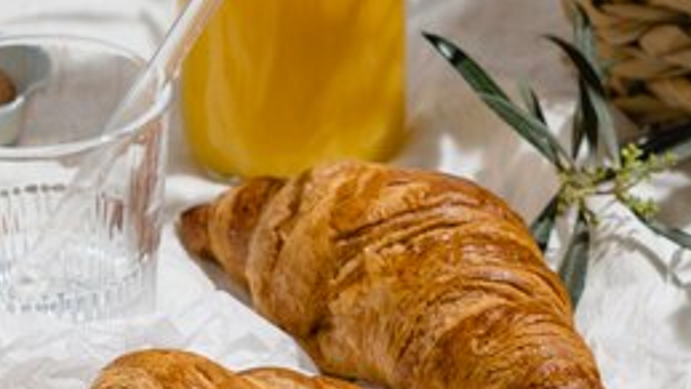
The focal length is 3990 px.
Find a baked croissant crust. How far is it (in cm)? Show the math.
Pixel: (409, 291)
Endpoints: (222, 195), (601, 387)
Size in pixels = sqrt((601 - 222)**2 + (387 - 195)**2) = 425 px
Real size ~ 12.8 cm
Distance from the camera = focal length * real size / size in pixels = 3990 * 12.8 / 425 = 120.2 cm
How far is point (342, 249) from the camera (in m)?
1.218
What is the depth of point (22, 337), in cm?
118.5
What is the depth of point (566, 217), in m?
1.279
